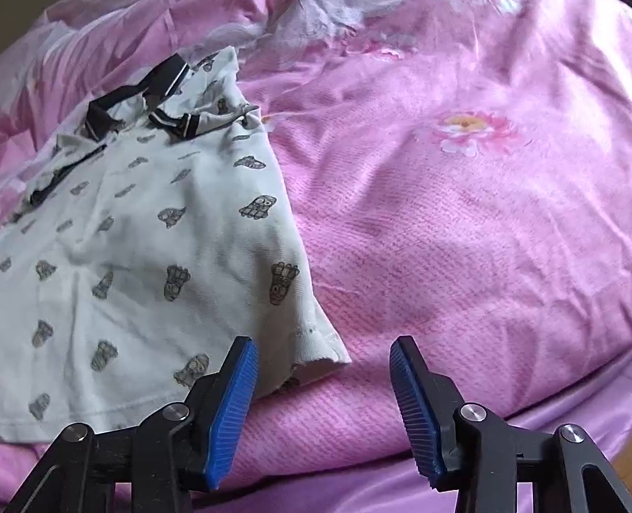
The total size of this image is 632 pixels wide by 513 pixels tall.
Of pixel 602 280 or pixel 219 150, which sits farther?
pixel 219 150

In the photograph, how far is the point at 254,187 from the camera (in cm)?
20.9

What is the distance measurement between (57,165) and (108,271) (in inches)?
11.69

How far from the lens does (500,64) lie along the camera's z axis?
30.6 centimetres

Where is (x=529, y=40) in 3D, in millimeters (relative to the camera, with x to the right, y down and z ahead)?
(248, -251, 301)

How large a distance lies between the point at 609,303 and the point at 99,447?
0.826 feet

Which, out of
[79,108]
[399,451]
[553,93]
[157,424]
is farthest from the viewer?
[79,108]

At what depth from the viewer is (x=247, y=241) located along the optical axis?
18.4cm

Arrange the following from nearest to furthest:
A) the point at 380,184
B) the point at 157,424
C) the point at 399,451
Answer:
the point at 157,424
the point at 399,451
the point at 380,184

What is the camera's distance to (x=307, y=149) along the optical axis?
269mm

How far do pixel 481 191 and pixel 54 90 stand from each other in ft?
2.473

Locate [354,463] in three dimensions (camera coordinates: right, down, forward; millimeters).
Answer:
(19, 105, 157)

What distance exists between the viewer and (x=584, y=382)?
0.174 meters

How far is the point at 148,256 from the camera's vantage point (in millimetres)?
204

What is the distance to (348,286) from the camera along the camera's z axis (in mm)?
171

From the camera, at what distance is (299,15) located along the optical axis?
1.244 feet

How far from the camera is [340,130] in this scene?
27.8 centimetres

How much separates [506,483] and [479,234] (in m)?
0.142

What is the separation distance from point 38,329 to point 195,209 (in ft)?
0.491

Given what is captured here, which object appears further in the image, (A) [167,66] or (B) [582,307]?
(A) [167,66]

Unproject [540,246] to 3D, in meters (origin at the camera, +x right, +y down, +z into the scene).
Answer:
(0.126, -0.005, 0.171)

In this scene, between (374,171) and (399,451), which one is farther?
(374,171)

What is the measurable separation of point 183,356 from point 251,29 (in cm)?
45.6
